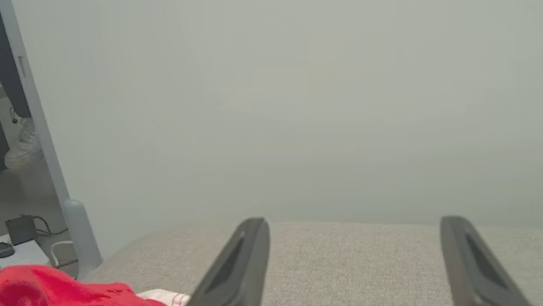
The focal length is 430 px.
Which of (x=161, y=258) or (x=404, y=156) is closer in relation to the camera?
(x=161, y=258)

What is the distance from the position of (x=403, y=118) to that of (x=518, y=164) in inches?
8.04

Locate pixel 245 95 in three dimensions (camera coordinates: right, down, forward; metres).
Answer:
(-0.040, -0.091, 0.745)

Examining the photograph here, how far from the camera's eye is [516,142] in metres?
0.636

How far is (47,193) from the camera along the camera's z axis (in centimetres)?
165.9

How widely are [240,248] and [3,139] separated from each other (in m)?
2.064

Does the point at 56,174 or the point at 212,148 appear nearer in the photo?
the point at 212,148

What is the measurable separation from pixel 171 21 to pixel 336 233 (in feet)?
1.513

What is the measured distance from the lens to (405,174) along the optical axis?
70.8cm

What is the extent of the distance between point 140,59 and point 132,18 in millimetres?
63

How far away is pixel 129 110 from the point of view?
0.816 m

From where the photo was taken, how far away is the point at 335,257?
0.395 m

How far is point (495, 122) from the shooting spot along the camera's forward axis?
63.6cm

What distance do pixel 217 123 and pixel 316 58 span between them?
20.4 centimetres

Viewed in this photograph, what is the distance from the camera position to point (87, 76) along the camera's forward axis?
0.814 m

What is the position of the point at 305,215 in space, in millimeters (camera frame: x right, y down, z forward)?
(62, 113, 786)

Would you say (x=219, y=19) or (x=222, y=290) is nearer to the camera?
(x=222, y=290)

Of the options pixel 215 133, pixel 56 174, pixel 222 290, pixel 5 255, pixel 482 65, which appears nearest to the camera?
pixel 222 290

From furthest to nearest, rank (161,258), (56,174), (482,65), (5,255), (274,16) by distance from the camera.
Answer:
(5,255)
(56,174)
(274,16)
(482,65)
(161,258)

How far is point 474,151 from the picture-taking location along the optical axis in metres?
0.660

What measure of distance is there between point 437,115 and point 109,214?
2.125ft

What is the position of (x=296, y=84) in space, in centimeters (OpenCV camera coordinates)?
(4.1, -10.8, 71.3)

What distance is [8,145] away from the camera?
1.909 meters
